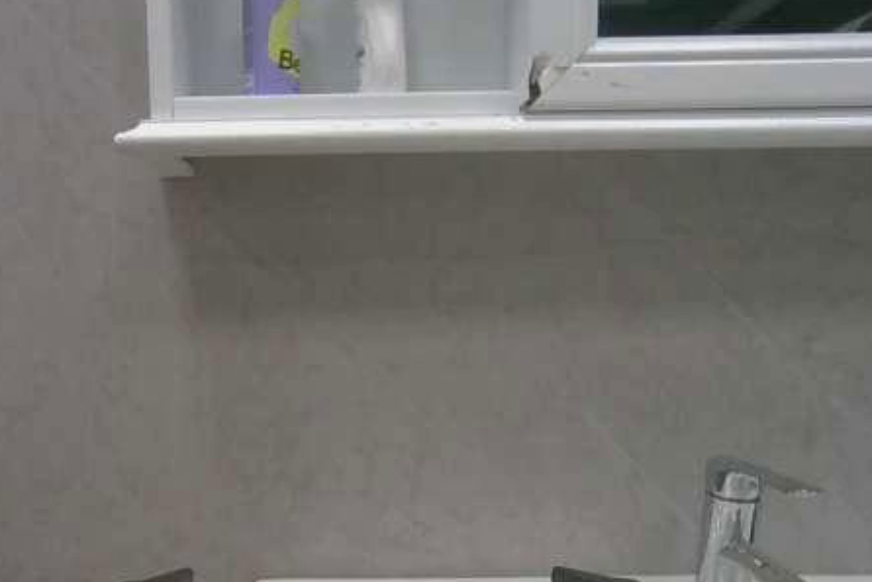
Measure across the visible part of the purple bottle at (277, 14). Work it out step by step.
Actual span ≈ 4.1 cm
Opposite edges: (243, 14), (298, 14)
Apparent span = 298 - 243 = 55 px
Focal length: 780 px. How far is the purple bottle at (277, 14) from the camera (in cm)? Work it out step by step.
Depth = focal length × actual span / apparent span = 780 × 4.1 / 55 = 58.1 cm
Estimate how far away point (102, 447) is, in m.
0.717
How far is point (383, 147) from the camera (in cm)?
55.6
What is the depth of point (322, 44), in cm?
65.9
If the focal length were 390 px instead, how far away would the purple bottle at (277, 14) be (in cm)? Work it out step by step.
Depth = focal length × actual span / apparent span = 390 × 4.1 / 55 = 29.1 cm
